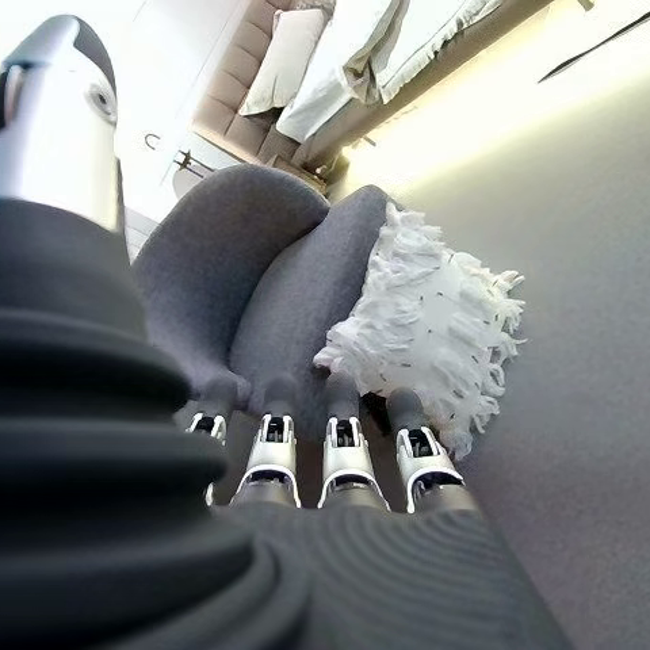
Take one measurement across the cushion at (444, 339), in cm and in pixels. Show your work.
True size: about 33.4 cm
Edges: (363, 289), (503, 375)
Size in pixels = sqrt((503 - 363)^2 + (375 - 289)^2) = 164 px
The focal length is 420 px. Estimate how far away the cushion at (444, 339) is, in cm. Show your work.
Distance = focal length * true size / size in pixels = 420 * 33.4 / 164 = 85.5 cm
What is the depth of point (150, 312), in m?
1.253
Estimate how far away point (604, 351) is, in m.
0.728
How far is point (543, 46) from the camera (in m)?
1.211
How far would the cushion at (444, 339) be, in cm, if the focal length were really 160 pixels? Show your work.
Distance = focal length * true size / size in pixels = 160 * 33.4 / 164 = 32.6 cm
